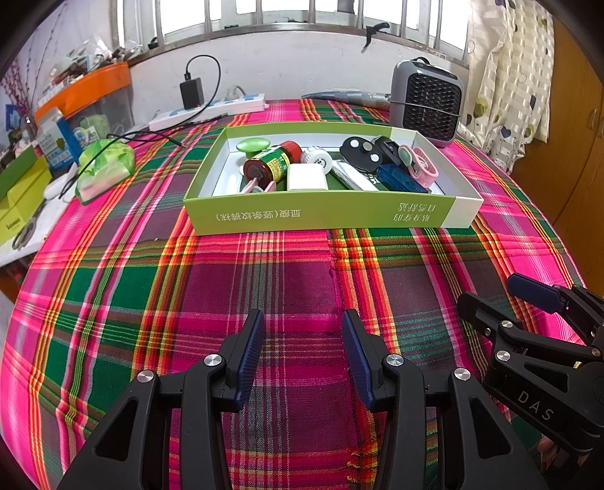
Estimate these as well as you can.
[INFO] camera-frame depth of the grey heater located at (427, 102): 23.9 cm
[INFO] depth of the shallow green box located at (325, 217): 16.0 cm
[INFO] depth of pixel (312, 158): 19.7 cm
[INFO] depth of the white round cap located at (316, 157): 19.8 cm
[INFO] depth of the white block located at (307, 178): 17.9 cm
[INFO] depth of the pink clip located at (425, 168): 19.1 cm
